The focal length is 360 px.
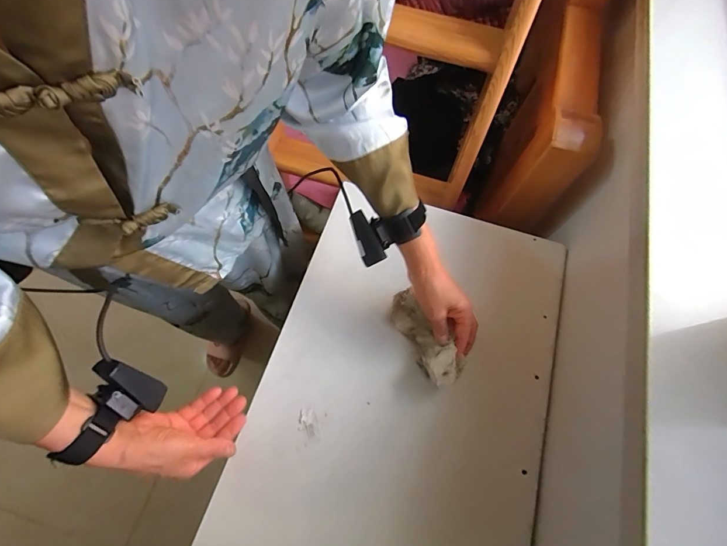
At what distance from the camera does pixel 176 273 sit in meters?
0.424

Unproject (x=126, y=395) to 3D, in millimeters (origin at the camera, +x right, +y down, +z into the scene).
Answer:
(-231, 119, 347)

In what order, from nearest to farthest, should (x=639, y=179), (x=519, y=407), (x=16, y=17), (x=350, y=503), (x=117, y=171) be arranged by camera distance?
(x=16, y=17), (x=117, y=171), (x=639, y=179), (x=350, y=503), (x=519, y=407)

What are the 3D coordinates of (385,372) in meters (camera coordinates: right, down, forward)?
(0.031, 0.144, 0.522)

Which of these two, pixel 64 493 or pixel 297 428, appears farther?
pixel 64 493

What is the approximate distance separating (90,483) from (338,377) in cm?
101.1

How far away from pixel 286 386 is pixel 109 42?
43.5 cm

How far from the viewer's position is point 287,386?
511 millimetres

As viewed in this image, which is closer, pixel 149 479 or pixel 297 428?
pixel 297 428

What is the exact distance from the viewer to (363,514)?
1.505 feet

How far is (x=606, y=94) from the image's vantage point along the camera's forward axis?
62.0 cm

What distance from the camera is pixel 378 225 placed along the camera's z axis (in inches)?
17.80

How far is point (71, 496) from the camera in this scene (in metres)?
1.014

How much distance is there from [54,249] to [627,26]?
2.822 feet

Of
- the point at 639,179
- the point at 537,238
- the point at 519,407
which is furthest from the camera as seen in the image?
the point at 537,238

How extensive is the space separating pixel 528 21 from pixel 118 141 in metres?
0.480

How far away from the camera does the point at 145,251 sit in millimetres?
374

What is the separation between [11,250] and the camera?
28.7 cm

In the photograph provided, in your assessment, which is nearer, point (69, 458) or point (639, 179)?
point (69, 458)

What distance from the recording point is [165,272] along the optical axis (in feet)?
1.346

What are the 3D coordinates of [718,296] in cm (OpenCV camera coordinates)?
(42.7, 2.8, 43.6)

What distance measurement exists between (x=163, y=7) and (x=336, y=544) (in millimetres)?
541

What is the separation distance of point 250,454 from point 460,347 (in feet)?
1.031
